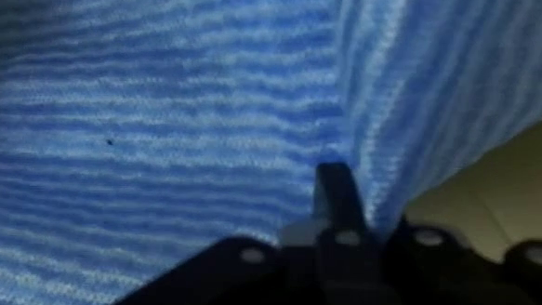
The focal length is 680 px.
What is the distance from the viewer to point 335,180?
0.517 ft

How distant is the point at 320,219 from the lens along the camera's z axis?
0.150m

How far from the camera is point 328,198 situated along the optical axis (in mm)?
151

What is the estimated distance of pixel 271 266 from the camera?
0.118m

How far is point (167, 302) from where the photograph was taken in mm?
106

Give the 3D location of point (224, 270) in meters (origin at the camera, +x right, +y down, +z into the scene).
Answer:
(-0.008, 0.020, 0.115)

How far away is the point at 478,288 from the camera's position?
0.106 metres

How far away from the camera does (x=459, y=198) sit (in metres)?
0.328

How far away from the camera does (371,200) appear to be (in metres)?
0.145

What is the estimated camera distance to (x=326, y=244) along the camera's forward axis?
127 mm
